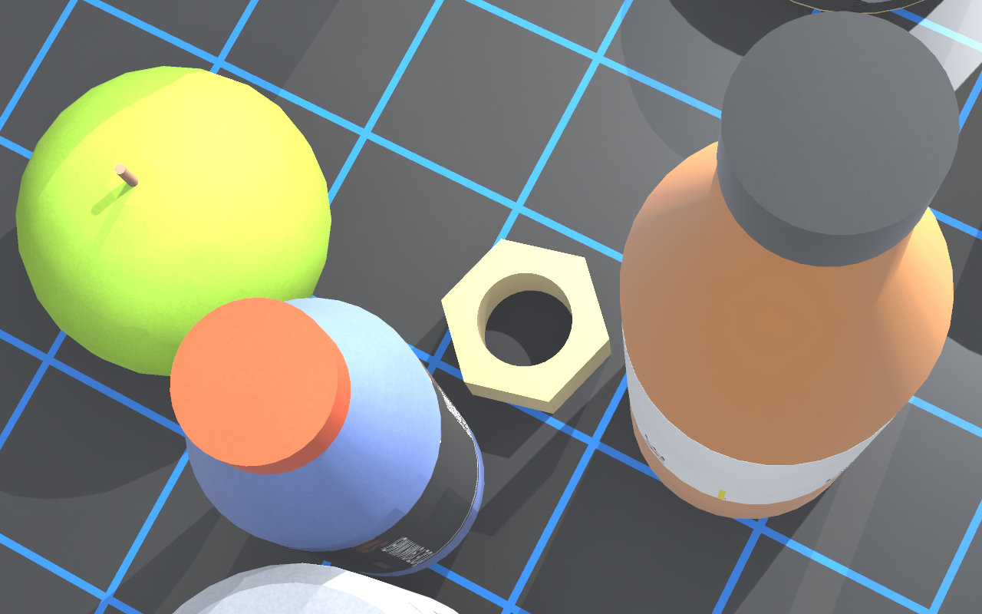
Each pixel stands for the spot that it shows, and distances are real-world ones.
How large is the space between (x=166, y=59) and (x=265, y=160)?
0.09 m

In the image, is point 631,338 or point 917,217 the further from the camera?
point 631,338

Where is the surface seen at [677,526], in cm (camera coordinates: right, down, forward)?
(4.8, 5.7, 43.3)

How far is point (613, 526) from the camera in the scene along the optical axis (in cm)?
43.5

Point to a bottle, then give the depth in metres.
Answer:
[325, 434], 0.296 metres

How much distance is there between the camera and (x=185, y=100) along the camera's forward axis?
40.1cm

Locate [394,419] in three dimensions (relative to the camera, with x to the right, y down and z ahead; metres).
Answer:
(-0.019, 0.022, 0.324)

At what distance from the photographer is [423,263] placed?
0.46 meters

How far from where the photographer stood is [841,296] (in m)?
0.25

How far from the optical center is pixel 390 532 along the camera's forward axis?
0.35 meters

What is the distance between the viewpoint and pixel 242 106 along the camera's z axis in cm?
40.6

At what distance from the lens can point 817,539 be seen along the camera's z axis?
1.409ft

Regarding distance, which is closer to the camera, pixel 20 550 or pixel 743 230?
pixel 743 230

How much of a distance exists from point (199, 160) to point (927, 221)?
7.00 inches

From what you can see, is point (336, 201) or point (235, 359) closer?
point (235, 359)

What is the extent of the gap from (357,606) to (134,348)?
10.9 centimetres

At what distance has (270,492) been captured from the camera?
316mm

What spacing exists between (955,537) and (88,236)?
0.23 metres
